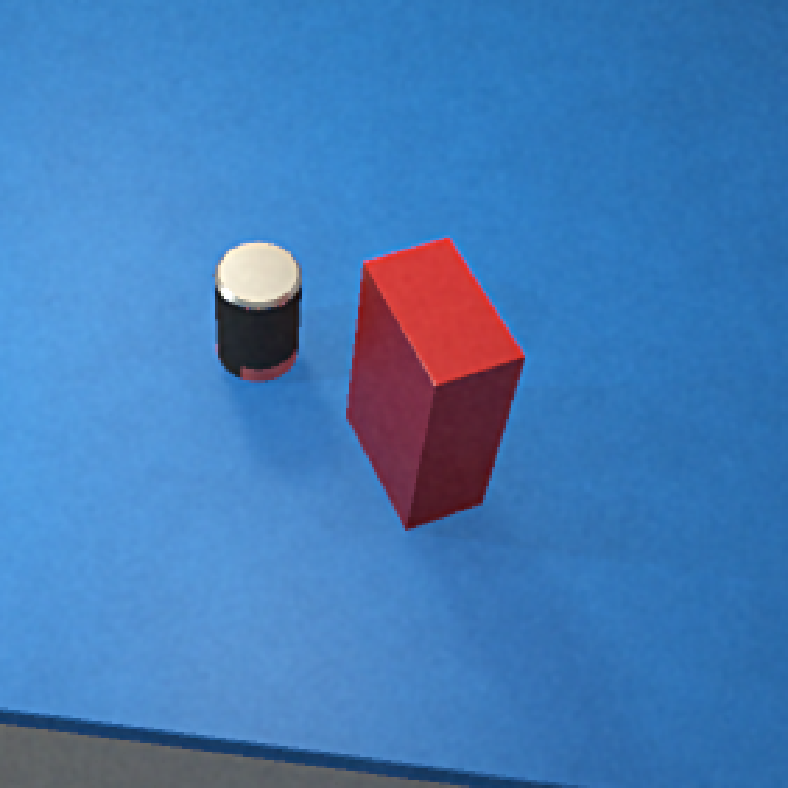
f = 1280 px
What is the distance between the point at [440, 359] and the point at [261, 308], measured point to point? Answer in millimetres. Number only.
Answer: 205
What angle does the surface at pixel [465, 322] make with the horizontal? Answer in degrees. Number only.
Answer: 0
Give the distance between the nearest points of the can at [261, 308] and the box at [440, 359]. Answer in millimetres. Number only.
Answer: 69
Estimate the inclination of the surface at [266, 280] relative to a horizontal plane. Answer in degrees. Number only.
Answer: 0
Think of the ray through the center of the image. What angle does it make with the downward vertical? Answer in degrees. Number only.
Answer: 36
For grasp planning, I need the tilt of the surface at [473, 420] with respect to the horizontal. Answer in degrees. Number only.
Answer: 90
